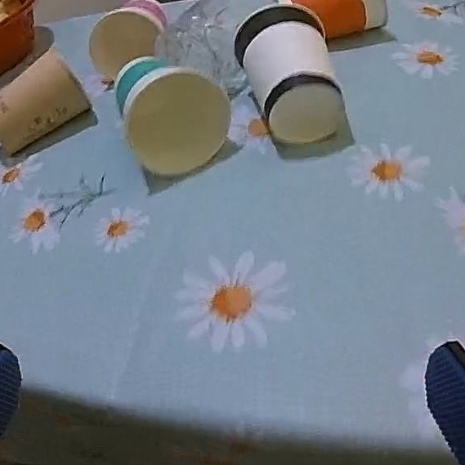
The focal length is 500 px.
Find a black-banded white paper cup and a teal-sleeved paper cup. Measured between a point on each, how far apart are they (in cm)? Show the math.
Black-banded white paper cup: at (282, 53), depth ≈ 33.2 cm
Teal-sleeved paper cup: at (173, 109), depth ≈ 33.0 cm
Difference across the image ≈ 8.4 cm
Depth difference = 33.2 − 33.0 = 0.2 cm
Distance = √(difference across the image² + depth difference²) = √(8.4² + 0.2²) = 8.4 cm
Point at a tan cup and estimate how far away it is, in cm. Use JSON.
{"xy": [46, 94], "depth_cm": 40.7}
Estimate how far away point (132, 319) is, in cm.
27.6
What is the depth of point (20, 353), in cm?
27.4
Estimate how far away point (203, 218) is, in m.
0.319
